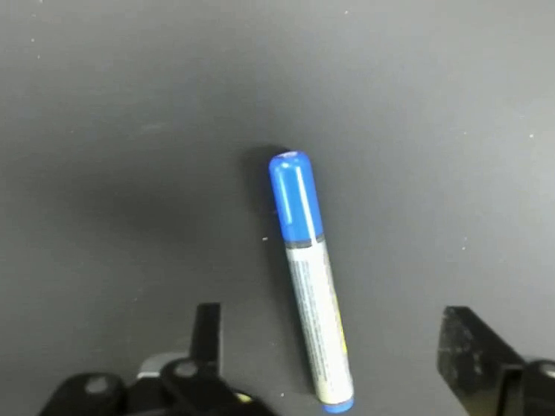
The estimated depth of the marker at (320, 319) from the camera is 256 mm.
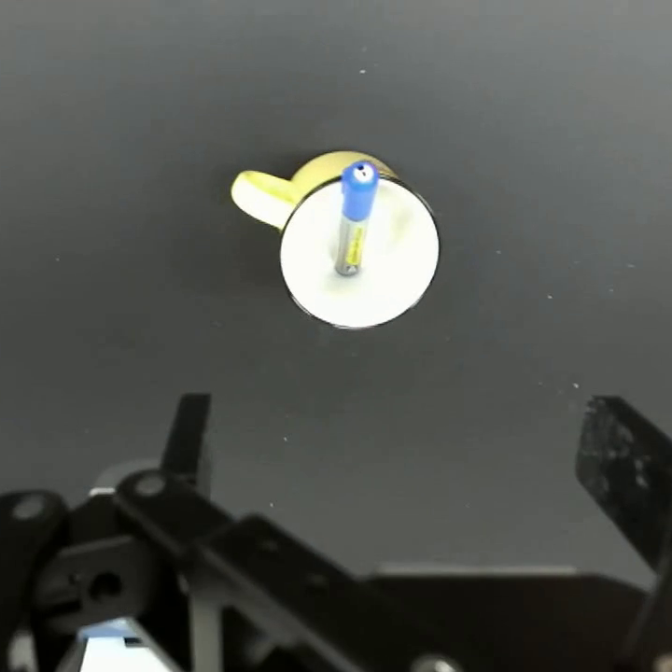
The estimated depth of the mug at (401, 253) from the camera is 403 mm.
